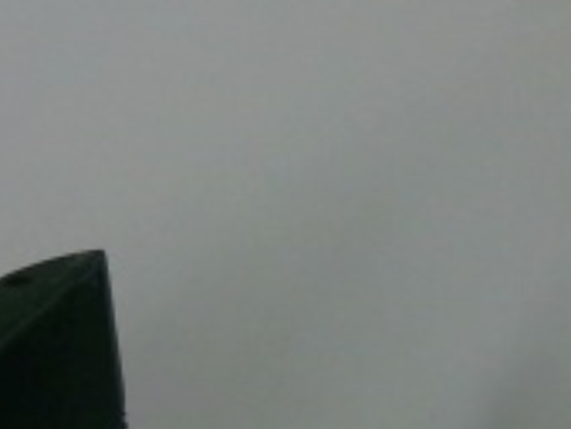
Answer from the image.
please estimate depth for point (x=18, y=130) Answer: 275 millimeters
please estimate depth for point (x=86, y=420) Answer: 85 millimeters
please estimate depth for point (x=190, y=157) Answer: 250 millimeters
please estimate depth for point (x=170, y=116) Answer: 265 millimeters
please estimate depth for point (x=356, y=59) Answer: 267 millimeters
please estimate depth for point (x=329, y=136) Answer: 244 millimeters
